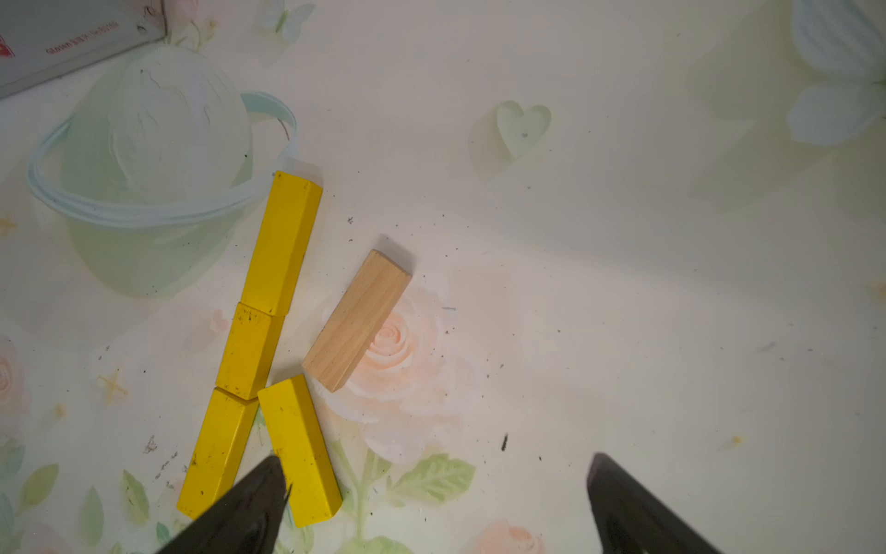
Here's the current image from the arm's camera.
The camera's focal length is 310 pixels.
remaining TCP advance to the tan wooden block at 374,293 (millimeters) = 121
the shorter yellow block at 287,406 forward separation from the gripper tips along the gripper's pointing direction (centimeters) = 9.4
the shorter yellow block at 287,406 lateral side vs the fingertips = left
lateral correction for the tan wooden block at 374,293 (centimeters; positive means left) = 4.2
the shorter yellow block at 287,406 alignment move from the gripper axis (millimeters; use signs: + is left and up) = [103, -75]
